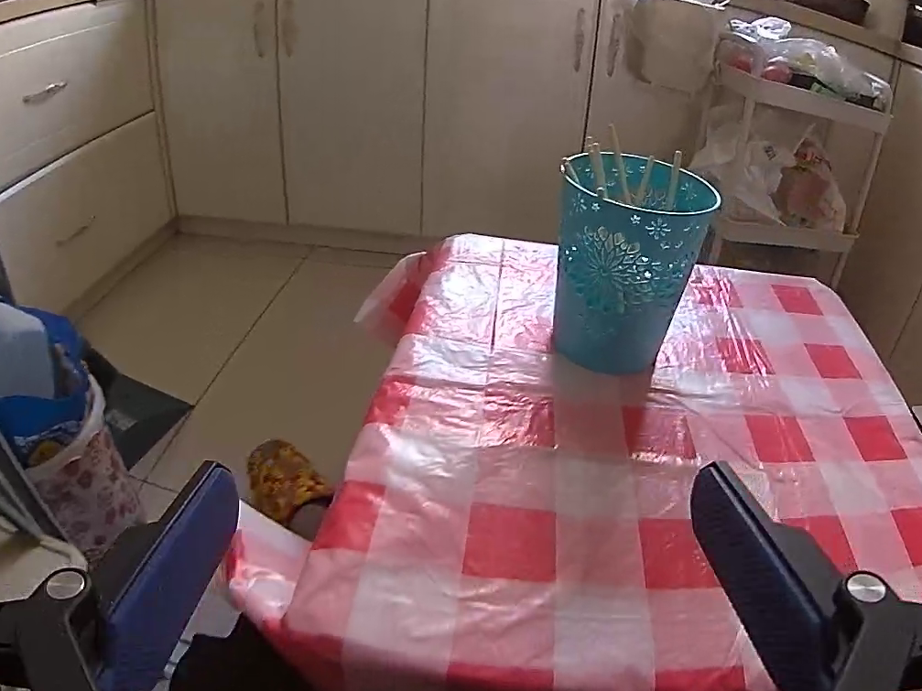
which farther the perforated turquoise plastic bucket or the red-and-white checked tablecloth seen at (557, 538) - the perforated turquoise plastic bucket
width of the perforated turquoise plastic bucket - 11.2 cm
